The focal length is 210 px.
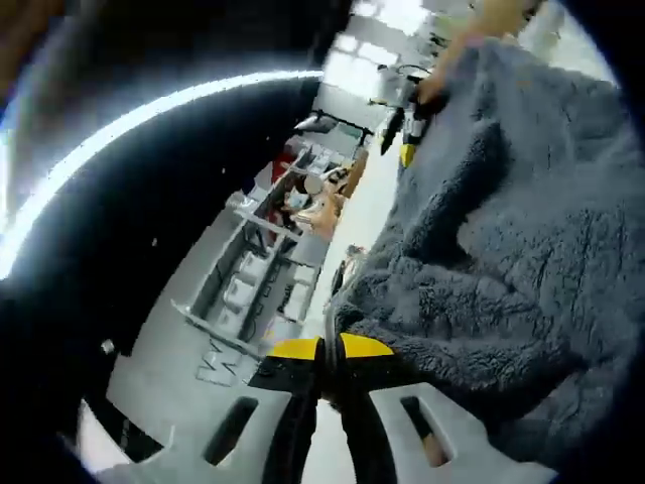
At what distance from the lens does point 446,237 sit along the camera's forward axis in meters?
0.119

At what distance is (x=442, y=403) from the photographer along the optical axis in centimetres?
4.4

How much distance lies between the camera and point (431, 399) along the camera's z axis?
0.047 metres

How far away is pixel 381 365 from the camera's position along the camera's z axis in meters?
0.073

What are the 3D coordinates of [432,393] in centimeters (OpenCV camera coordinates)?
(3.3, 4.8, 4.9)

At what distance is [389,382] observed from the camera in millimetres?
63

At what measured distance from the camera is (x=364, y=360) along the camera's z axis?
0.077 metres

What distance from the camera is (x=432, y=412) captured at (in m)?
0.044

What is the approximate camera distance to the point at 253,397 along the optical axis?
0.052 meters

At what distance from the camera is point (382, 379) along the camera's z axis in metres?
0.065
